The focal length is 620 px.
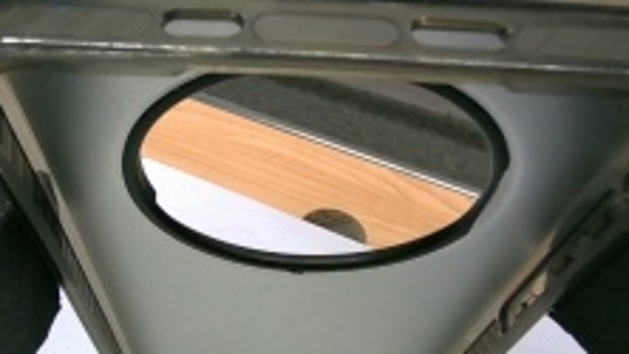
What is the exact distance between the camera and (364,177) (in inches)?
19.01

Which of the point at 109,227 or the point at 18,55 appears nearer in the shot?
the point at 18,55

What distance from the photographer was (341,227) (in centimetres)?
43.7

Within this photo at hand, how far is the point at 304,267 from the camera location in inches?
3.32

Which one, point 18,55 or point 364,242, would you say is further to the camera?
point 364,242

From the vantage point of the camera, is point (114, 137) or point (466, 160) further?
point (466, 160)

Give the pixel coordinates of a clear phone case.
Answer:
[330, 236]

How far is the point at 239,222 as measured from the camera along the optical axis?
1.366 ft

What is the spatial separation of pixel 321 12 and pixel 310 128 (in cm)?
145.8

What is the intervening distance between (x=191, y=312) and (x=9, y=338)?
27 millimetres

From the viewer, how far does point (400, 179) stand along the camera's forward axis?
0.49 m

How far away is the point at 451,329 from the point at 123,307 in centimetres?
5.1

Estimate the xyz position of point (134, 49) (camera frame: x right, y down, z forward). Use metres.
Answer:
(-0.016, -0.011, 0.052)

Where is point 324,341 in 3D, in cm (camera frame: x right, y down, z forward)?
(0.1, 2.7, 10.4)

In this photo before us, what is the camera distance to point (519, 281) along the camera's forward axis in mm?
86

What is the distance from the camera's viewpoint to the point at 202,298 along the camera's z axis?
92mm

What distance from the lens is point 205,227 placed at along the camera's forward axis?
1.345ft

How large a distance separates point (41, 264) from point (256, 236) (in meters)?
0.33
